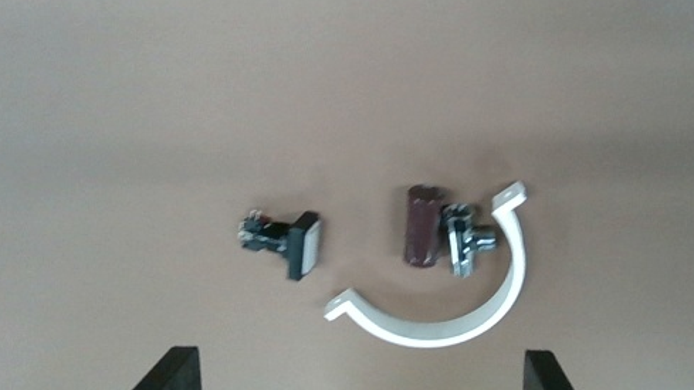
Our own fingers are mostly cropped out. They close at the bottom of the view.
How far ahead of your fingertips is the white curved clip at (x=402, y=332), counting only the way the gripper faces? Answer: 306 millimetres.
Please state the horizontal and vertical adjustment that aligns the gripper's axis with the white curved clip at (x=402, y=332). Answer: Go 15 millimetres to the right and 105 millimetres down.
